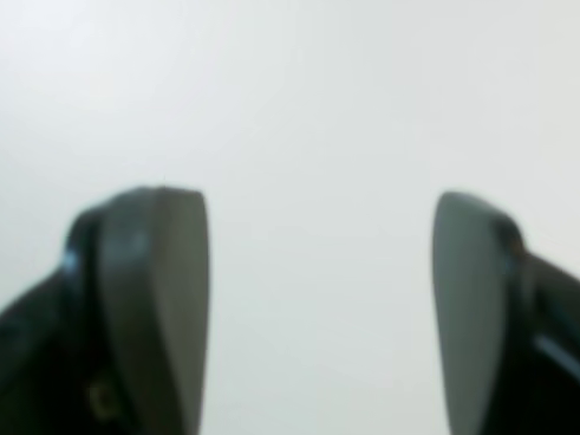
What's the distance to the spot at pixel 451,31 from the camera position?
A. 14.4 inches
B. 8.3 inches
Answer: B. 8.3 inches
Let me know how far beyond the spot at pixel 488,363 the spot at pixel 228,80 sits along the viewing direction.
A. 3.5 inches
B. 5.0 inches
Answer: B. 5.0 inches
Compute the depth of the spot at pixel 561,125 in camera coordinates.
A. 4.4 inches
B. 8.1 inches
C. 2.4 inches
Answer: B. 8.1 inches
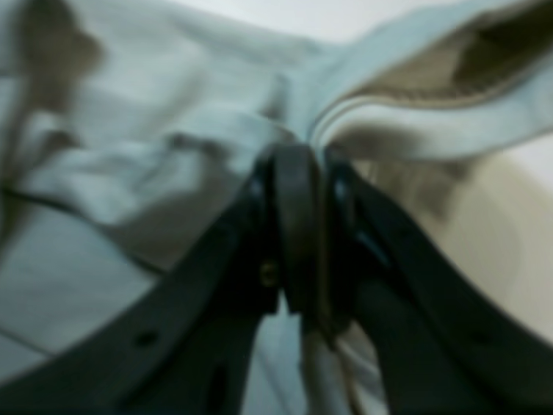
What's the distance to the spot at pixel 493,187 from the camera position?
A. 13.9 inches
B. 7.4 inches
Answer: B. 7.4 inches
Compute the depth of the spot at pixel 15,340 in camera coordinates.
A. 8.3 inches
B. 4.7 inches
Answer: A. 8.3 inches
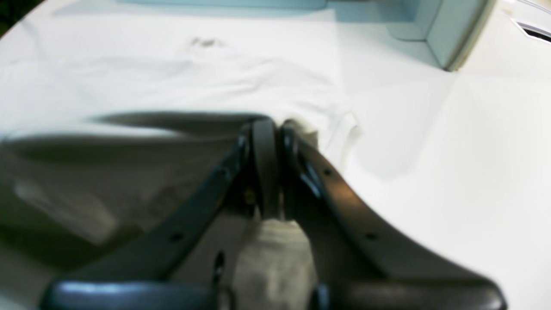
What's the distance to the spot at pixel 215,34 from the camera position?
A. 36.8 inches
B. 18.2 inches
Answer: B. 18.2 inches
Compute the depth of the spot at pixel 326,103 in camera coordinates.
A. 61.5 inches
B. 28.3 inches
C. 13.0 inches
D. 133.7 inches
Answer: C. 13.0 inches
